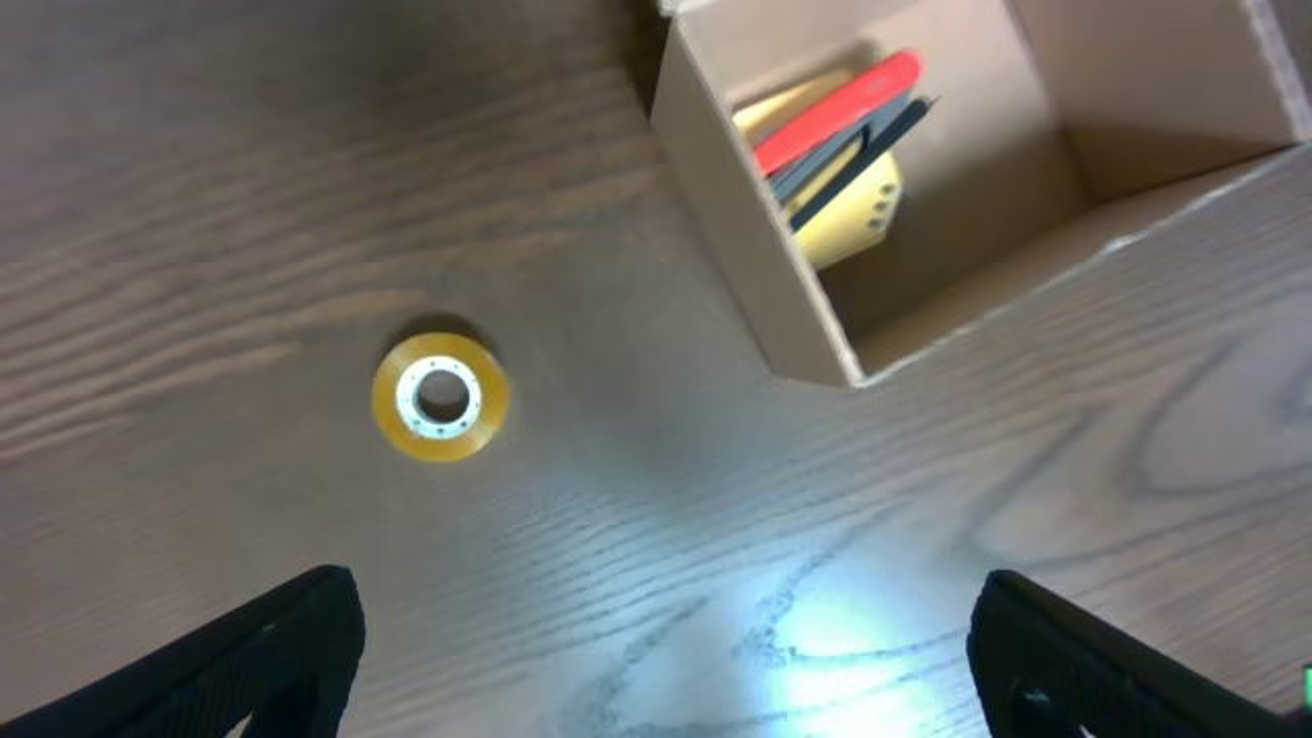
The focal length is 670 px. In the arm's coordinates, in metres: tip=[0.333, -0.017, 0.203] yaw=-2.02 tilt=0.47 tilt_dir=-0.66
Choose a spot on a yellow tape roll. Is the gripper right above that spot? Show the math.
Yellow tape roll: pixel (435, 396)
Going straight down, the gripper lands at: (607, 441)
Gap right in the picture ≈ -0.078 m
Gap up in the picture ≈ 0.020 m
Picture right, in the arm's axes = (cos(yaw), sin(yaw)) = (cos(-2.02), sin(-2.02)) = (-0.434, -0.901)
Picture up, in the arm's axes = (-sin(yaw), cos(yaw)) = (0.901, -0.434)
Move = gap right * picture right + gap up * picture up = -0.078 * (-0.434, -0.901) + 0.020 * (0.901, -0.434) = (0.052, 0.062) m
New position = tip + move = (0.333, -0.017) + (0.052, 0.062) = (0.385, 0.045) m
Length of the move = sqrt(0.052^2 + 0.062^2) = 0.081 m
Lined up (within 0.02 m)? 0.081 >= 0.02, so no
